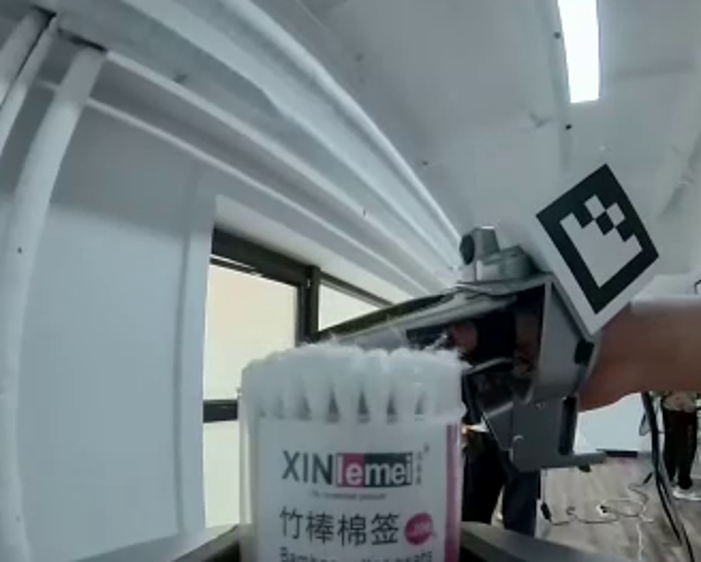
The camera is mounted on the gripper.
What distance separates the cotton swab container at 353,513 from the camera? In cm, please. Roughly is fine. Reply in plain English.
The cotton swab container at 353,513 sits 5 centimetres from the camera.
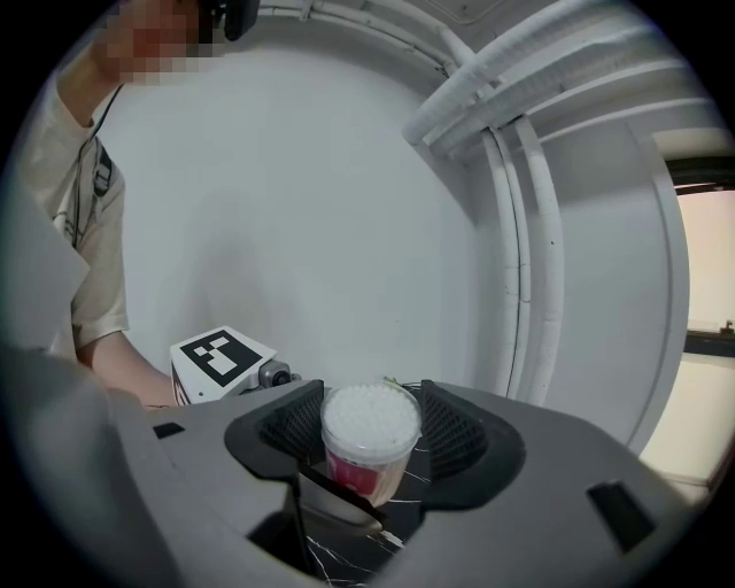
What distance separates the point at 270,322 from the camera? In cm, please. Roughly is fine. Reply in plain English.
The point at 270,322 sits 58 centimetres from the camera.
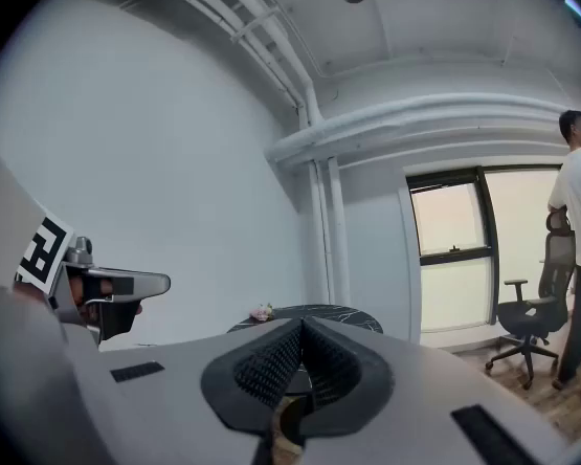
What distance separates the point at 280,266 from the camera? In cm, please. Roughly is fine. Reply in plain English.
The point at 280,266 sits 141 centimetres from the camera.
